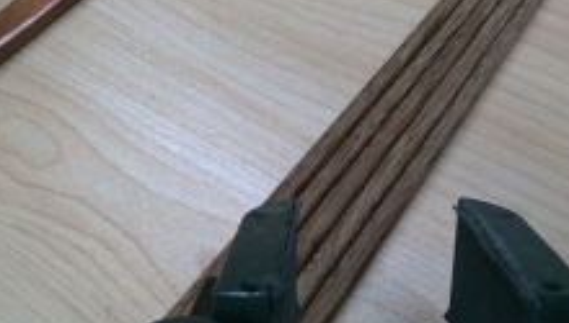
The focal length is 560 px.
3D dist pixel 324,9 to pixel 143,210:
8 cm
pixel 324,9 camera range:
18 cm
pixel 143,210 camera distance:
15 cm
